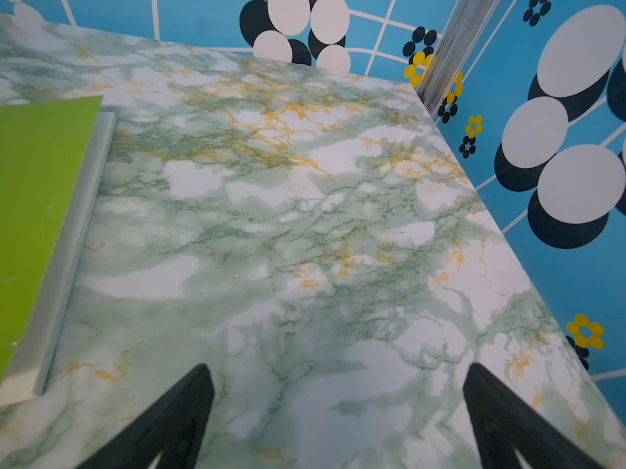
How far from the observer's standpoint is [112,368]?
0.15 m

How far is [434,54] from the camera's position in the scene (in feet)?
1.41

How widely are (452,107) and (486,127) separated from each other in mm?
79

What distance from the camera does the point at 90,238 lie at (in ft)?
0.60

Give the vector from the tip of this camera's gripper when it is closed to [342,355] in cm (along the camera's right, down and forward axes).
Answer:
(1.5, 2.8, 8.4)

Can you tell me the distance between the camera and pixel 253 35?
0.37m

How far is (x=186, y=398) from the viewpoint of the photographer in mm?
94

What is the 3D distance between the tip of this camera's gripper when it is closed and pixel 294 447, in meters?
0.08

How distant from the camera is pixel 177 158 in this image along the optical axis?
24.1 cm

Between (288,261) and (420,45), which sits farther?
(420,45)

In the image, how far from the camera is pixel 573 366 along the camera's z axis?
217mm

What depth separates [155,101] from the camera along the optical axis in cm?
27.6

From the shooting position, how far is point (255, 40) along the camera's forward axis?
14.73 inches

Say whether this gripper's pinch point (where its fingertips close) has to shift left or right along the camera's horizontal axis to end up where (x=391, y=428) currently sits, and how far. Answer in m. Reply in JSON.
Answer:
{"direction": "right", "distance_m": 0.043}

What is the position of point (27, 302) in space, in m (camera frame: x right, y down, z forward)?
(-0.144, 0.032, 0.141)

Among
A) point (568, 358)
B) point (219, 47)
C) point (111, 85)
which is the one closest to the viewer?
point (568, 358)

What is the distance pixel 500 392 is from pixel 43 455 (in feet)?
0.62

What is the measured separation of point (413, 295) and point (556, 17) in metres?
0.34

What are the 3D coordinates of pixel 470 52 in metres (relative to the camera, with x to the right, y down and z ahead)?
(0.240, -0.258, 0.384)

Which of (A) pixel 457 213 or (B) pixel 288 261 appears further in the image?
(A) pixel 457 213

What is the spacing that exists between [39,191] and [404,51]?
477 mm

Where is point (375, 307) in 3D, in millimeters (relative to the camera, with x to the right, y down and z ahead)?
(50, 53, 205)

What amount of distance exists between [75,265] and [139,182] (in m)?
0.07

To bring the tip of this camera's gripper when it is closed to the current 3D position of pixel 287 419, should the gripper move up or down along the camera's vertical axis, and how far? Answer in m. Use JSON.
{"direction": "down", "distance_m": 0.050}

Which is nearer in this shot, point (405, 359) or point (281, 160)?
point (405, 359)

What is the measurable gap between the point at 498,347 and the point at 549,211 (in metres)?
0.18

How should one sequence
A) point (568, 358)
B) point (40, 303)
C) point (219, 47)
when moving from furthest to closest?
point (219, 47) → point (568, 358) → point (40, 303)
